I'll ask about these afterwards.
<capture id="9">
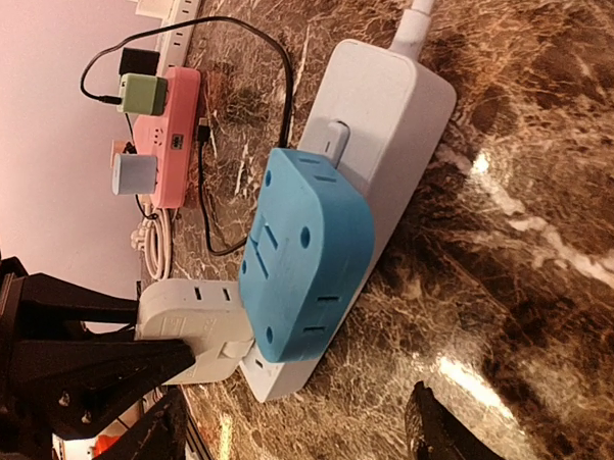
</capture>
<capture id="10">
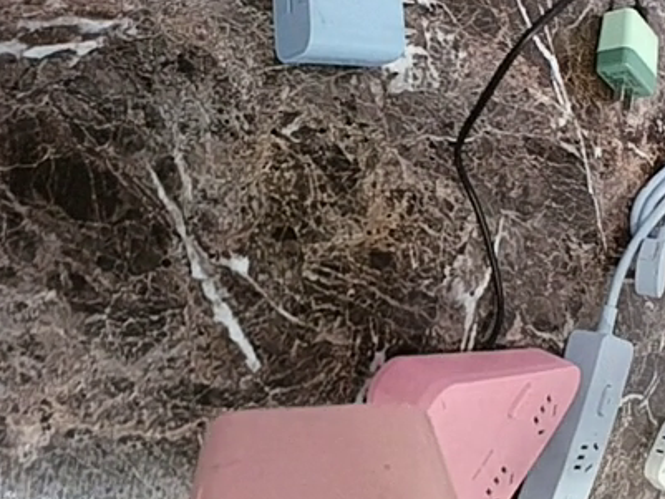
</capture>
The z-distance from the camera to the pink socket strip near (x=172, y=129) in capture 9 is 323 mm.
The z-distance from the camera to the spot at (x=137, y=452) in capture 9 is 59 mm.
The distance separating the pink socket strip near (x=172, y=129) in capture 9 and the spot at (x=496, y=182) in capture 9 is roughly 310 mm.
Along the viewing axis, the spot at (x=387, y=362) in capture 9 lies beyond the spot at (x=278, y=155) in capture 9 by 23 mm.
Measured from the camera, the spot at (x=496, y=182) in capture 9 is 98 mm away.
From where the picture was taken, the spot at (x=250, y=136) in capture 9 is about 231 mm away.
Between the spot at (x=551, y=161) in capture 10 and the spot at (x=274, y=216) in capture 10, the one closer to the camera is the spot at (x=274, y=216) in capture 10.
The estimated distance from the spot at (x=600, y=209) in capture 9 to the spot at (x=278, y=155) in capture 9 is 99 mm.
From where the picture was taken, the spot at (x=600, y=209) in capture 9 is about 71 mm away.
